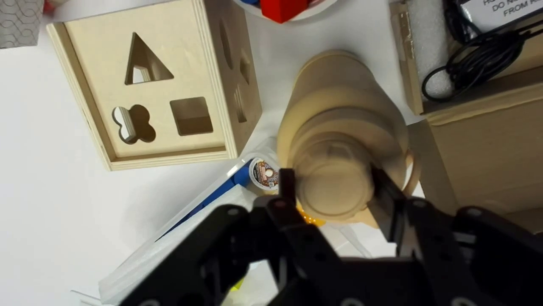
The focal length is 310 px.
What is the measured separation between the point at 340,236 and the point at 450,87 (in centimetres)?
24.1

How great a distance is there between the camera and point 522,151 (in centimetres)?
31.9

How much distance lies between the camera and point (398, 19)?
0.323 metres

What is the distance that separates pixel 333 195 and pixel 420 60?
270 millimetres

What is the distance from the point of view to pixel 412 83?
13.51 inches

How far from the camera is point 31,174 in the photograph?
522mm

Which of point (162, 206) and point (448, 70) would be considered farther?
point (162, 206)

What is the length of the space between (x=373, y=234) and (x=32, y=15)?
1.719ft

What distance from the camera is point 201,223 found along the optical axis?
0.366 feet

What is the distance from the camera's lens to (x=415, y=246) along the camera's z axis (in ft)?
0.318

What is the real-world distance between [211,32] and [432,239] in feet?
0.731

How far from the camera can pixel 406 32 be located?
0.322m

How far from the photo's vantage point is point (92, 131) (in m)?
0.301

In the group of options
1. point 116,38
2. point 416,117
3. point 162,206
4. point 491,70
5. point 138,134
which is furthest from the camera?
point 162,206

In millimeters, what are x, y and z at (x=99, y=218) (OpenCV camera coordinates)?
(-305, 112, 546)

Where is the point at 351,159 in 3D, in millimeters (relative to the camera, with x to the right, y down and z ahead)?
(39, 2, 156)

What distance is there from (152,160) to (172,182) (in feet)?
0.614

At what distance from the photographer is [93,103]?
0.966 ft

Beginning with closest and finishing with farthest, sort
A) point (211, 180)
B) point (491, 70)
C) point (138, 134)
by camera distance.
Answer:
point (138, 134) → point (491, 70) → point (211, 180)

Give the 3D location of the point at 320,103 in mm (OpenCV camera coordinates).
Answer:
(30, -32, 200)

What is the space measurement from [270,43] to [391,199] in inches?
11.57

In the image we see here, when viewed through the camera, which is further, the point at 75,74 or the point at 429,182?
the point at 429,182
